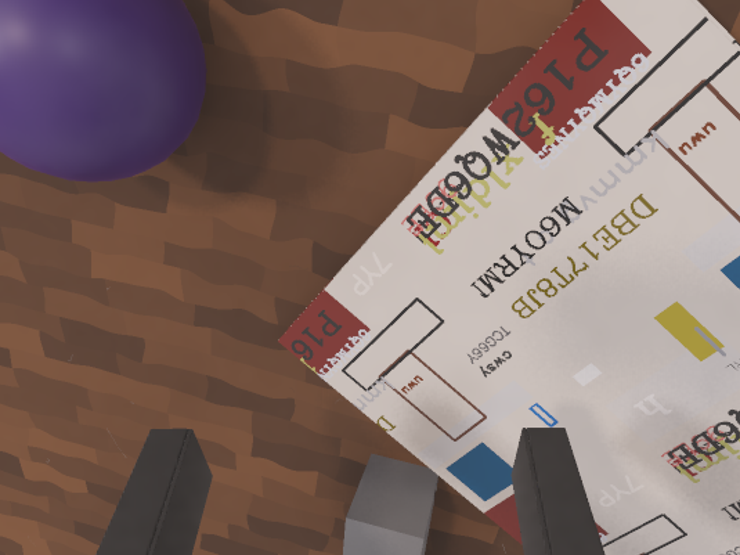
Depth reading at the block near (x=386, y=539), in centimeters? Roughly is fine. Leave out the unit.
18
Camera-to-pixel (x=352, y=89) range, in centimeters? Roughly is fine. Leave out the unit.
15
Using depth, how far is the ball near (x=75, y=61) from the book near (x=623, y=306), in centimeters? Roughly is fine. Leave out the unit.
14
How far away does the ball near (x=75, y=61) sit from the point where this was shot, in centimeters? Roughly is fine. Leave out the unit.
12
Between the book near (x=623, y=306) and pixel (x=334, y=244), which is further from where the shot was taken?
pixel (x=334, y=244)
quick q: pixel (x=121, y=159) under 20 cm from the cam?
yes
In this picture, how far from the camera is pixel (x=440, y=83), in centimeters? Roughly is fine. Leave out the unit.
15
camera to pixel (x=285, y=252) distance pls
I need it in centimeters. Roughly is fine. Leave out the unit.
18
